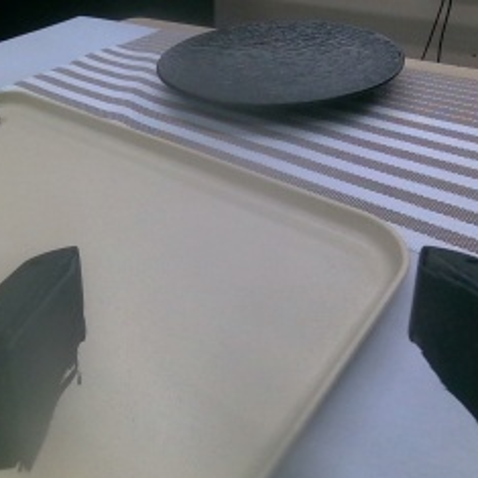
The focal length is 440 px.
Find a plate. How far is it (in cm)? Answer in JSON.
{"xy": [281, 60], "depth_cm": 40.8}
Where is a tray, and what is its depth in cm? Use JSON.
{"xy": [184, 234], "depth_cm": 23.3}
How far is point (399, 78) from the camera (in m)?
0.382
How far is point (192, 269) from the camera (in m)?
0.213
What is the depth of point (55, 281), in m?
0.081
